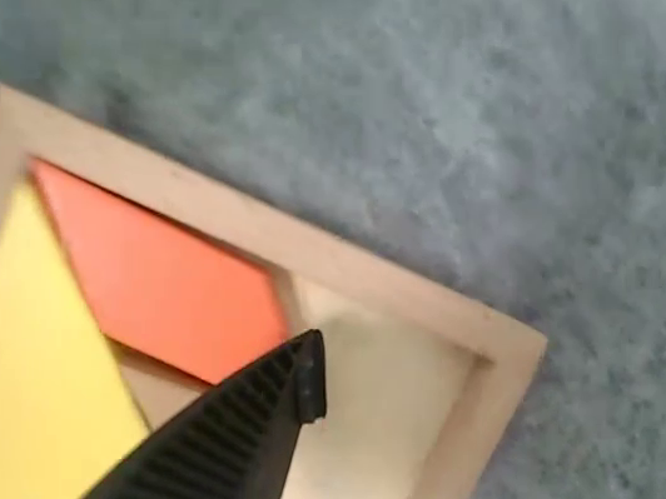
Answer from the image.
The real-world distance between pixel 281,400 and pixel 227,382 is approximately 1 cm.
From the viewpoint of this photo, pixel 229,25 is 12 cm away.
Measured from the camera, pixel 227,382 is 10 cm away.
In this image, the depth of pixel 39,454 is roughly 12 cm.
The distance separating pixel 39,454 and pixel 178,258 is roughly 5 cm.
